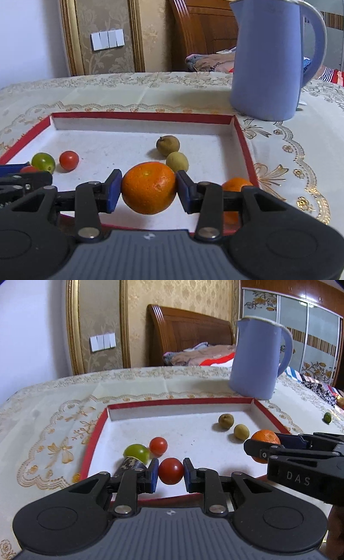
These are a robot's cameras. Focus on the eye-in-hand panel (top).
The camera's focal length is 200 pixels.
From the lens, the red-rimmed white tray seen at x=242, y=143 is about 0.251 m away.
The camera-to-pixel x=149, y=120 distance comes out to 0.316 m.
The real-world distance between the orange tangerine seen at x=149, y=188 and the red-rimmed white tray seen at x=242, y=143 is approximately 0.167 m.
